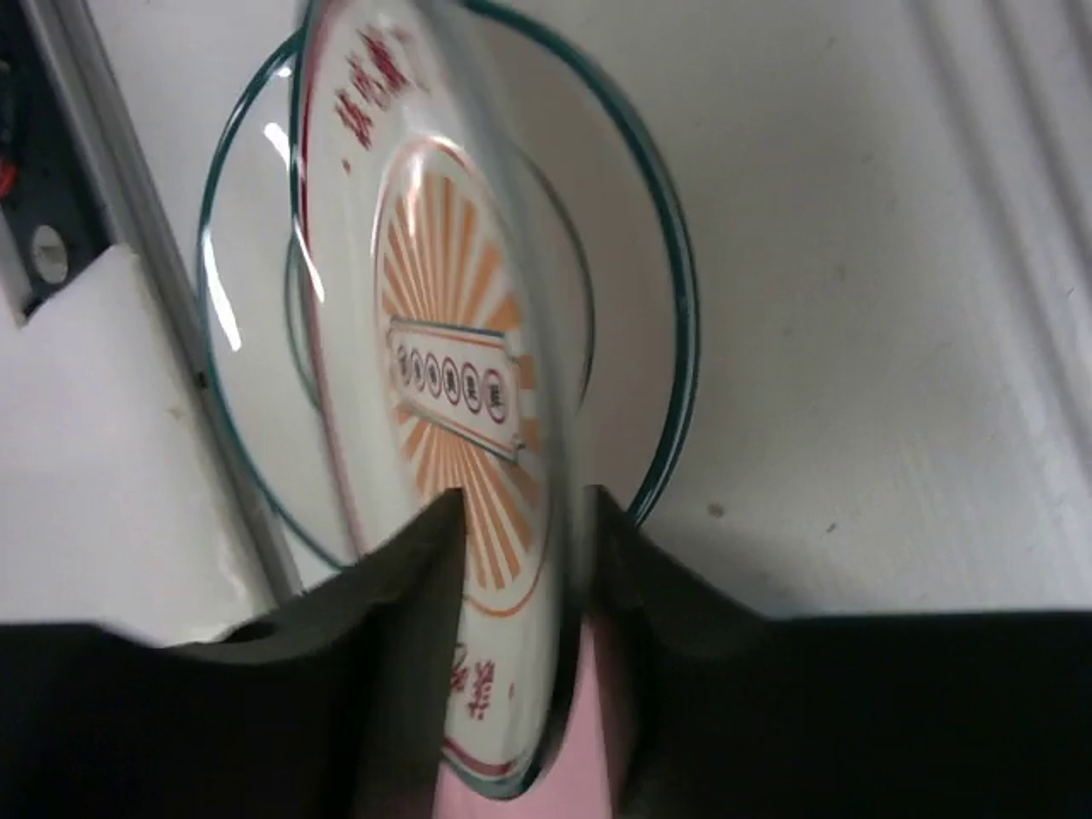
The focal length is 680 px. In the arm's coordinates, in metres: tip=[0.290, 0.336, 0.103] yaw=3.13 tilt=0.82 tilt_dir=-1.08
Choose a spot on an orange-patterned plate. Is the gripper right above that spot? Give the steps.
Orange-patterned plate: at (430, 302)
Where the gripper would land: (531, 498)
Gap right in the picture ≈ -0.038 m
Gap up in the picture ≈ 0.043 m
Picture right, in the arm's axes = (cos(yaw), sin(yaw)) = (cos(3.13), sin(3.13)) = (-1.000, 0.012)
Picture up, in the arm's axes = (-sin(yaw), cos(yaw)) = (-0.012, -1.000)
Move = gap right × picture right + gap up × picture up = -0.038 × (-1.000, 0.012) + 0.043 × (-0.012, -1.000) = (0.037, -0.043) m
Target = tip + move = (0.290, 0.336) + (0.037, -0.043) = (0.327, 0.293) m
Length of the move = √(0.037² + (-0.043)²) = 0.057 m
Lined up (within 0.02 m)? 0.057 ≥ 0.02, so no
